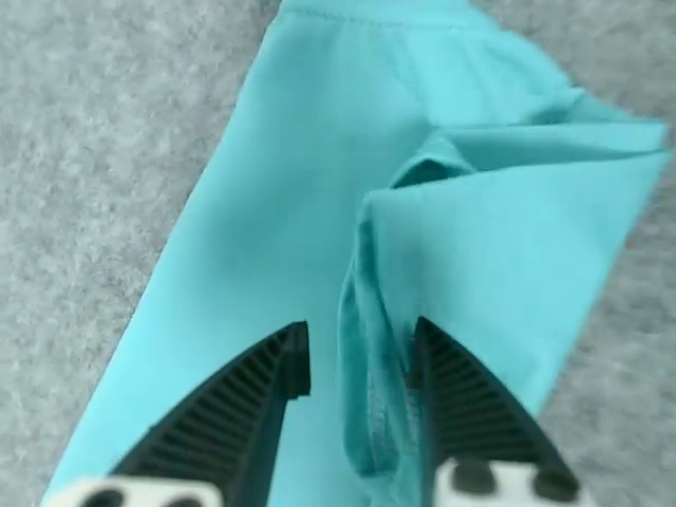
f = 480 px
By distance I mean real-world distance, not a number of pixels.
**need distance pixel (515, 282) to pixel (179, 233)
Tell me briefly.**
About 12.3 cm, straight-line.

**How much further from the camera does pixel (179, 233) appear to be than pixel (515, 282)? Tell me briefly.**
Just about 4.3 cm.

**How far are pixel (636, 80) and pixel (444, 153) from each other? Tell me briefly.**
That's roughly 7.1 cm.

